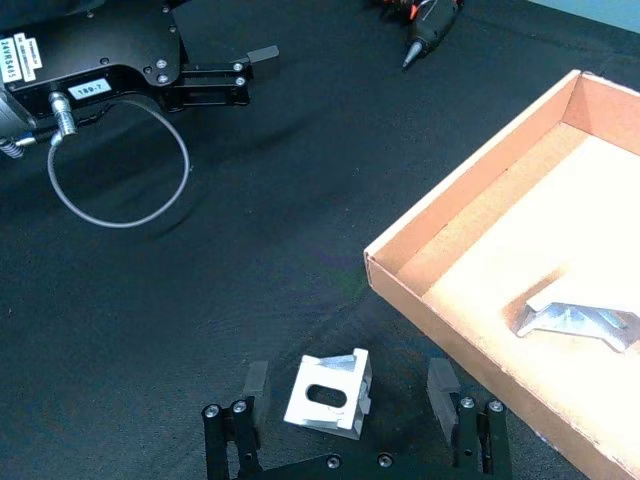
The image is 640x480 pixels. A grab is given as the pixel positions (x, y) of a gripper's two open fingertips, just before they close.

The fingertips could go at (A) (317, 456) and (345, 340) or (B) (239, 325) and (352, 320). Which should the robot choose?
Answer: A

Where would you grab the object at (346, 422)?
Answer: [[293, 356], [398, 431]]

